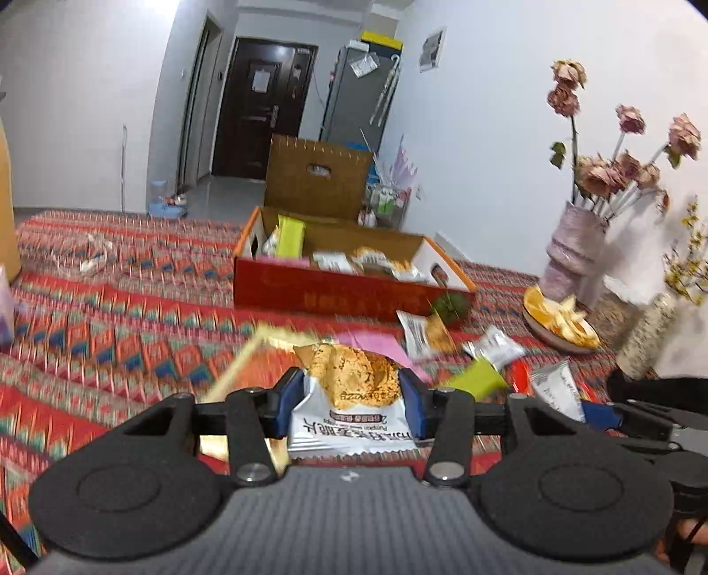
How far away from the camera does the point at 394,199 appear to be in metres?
2.02

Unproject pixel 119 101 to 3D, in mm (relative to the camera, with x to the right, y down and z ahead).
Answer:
(-1860, -1541, 1810)

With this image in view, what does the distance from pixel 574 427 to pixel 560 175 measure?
1.05 m

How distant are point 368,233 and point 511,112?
3.191 feet

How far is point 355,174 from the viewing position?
3.923ft

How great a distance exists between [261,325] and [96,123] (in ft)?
9.43

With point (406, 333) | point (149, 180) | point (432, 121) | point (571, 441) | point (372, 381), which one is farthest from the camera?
point (149, 180)

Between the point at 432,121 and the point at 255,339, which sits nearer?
the point at 255,339

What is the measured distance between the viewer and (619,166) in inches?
17.74

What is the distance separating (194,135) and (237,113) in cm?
93.8

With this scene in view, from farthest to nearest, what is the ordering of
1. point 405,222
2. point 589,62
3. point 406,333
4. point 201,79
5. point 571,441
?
point 201,79, point 405,222, point 589,62, point 406,333, point 571,441

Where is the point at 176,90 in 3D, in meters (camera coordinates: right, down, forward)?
(-1.586, -1.850, 2.255)

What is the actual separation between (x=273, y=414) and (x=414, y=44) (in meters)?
3.00

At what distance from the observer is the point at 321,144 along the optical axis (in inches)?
45.72

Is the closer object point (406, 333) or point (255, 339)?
point (255, 339)

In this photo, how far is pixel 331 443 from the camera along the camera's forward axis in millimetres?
114

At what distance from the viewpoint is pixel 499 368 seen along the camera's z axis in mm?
388

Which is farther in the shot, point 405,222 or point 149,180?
point 149,180

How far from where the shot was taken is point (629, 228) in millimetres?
579

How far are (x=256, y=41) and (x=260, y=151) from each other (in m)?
1.65

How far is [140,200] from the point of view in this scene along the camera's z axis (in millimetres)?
2277

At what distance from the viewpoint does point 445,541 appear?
0.04 m

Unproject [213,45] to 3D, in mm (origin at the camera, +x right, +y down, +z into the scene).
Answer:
(-1621, -2918, 2804)
